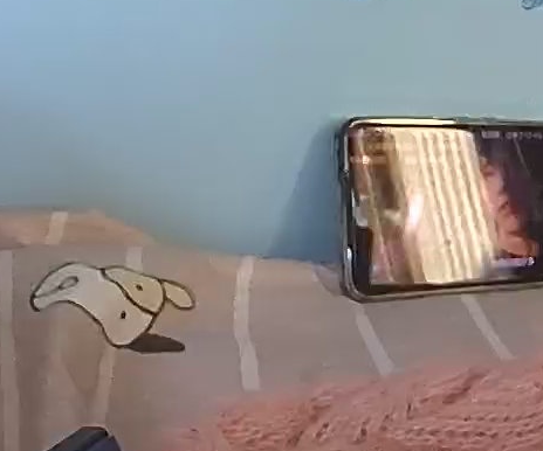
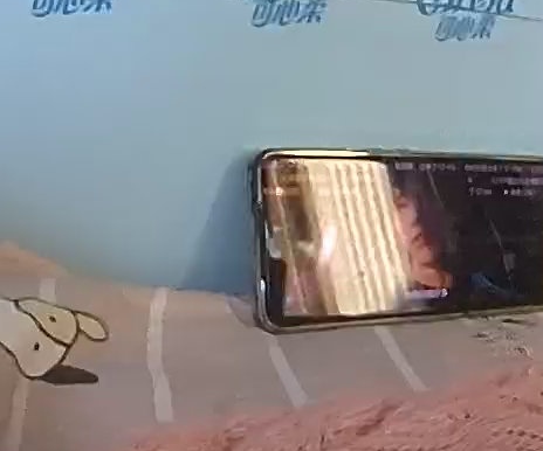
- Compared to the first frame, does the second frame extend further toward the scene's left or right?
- right
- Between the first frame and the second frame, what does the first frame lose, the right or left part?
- right
